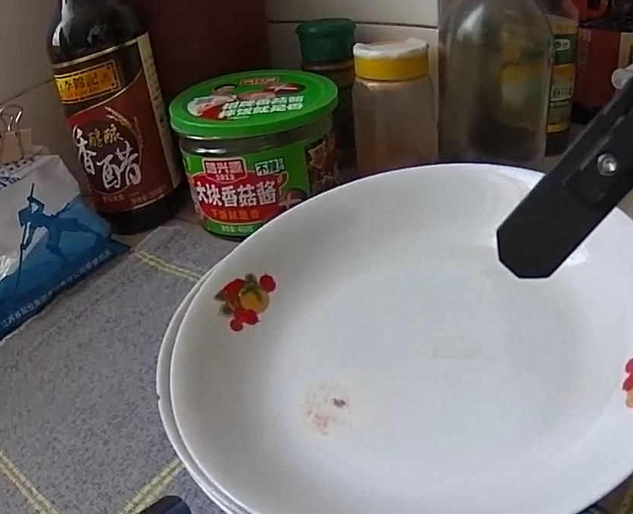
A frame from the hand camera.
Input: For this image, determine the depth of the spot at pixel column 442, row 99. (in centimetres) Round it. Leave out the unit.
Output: 33
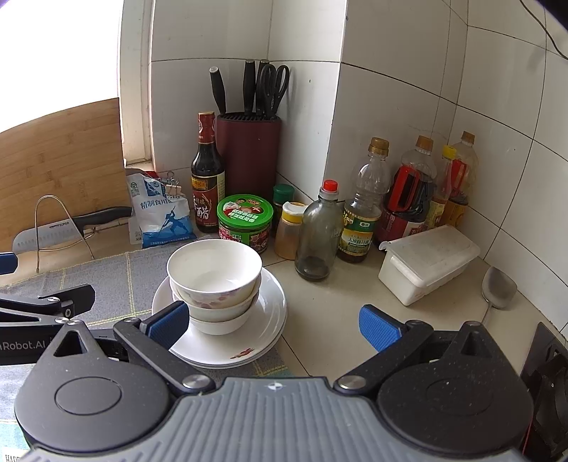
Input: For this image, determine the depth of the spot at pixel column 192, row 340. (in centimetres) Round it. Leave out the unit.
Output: 31
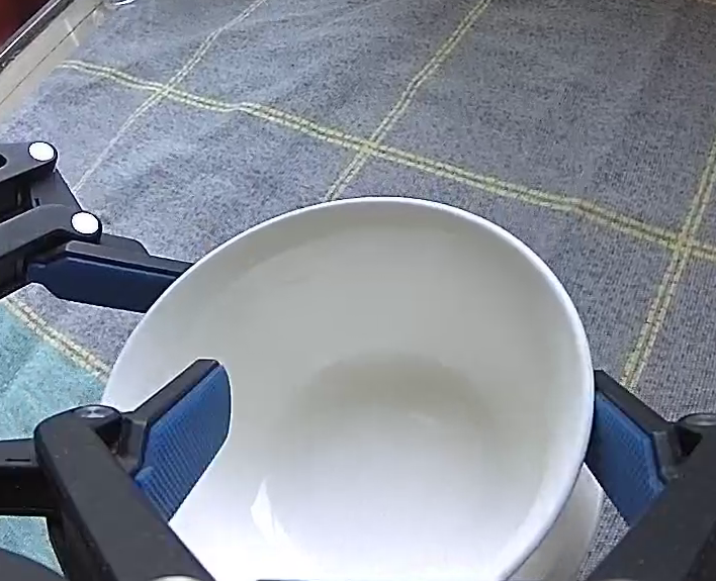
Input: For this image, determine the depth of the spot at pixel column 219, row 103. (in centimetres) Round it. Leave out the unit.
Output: 41
